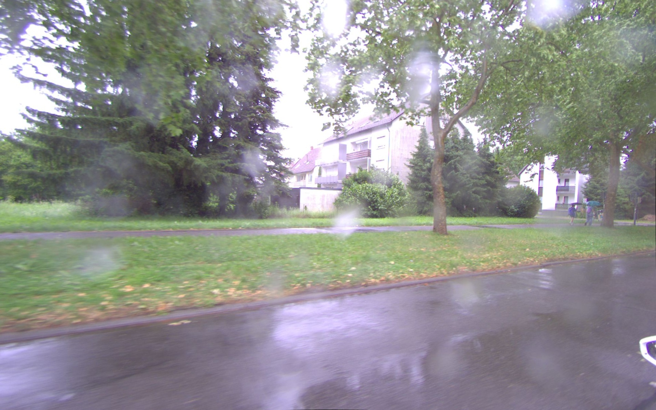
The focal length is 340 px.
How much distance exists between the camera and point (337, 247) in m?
8.91

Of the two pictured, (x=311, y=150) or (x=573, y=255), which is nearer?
(x=573, y=255)

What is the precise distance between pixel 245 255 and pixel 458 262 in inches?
195

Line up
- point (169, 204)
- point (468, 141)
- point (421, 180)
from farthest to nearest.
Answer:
point (468, 141)
point (421, 180)
point (169, 204)

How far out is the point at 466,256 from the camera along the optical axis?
8840 millimetres

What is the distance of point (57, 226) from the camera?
1086 centimetres

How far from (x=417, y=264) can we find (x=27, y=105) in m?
20.5

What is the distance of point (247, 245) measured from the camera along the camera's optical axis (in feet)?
27.9

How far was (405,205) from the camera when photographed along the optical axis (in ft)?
111

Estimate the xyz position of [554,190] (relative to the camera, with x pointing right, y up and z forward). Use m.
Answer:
(37.78, 2.83, 56.87)

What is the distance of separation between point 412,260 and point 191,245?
5232mm

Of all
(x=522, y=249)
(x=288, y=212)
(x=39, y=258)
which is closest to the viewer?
(x=39, y=258)

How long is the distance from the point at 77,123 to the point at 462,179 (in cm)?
3223

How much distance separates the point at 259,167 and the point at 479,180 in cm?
2573

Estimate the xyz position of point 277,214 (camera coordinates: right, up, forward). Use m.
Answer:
(-3.99, -0.51, 25.44)

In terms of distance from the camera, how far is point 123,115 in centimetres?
1754

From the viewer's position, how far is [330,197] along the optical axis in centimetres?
3275

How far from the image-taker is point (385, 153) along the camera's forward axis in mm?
39673

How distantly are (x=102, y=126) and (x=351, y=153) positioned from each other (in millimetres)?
34692

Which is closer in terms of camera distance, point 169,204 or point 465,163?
point 169,204

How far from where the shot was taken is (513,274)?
7.68 meters

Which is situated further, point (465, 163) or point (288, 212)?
point (465, 163)

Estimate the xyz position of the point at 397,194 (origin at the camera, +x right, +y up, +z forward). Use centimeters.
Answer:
(615, 116, 3101)
